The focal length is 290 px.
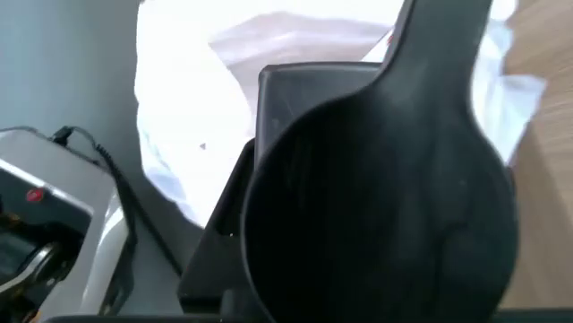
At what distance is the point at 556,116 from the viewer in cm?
38.3

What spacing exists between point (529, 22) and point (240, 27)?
387mm

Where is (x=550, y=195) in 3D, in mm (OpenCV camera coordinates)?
(384, 51, 420)

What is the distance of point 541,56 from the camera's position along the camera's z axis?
0.377 metres

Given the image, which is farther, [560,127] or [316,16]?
[560,127]

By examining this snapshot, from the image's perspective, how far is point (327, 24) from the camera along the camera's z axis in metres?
0.265

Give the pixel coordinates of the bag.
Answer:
[188,108]

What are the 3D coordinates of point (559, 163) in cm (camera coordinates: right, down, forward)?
(37.6, 0.6, 39.7)

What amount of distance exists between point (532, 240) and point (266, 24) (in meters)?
0.479

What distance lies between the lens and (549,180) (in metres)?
0.415

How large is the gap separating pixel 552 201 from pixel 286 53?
0.442 m

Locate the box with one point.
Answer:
[295,99]

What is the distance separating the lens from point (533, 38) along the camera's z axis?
0.380 meters

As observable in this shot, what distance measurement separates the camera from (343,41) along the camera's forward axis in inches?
10.73

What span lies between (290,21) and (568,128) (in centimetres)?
39.0

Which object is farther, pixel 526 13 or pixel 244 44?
pixel 526 13

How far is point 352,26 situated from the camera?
26.2cm

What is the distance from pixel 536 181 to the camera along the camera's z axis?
1.408 ft

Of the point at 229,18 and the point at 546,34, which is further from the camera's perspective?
the point at 546,34
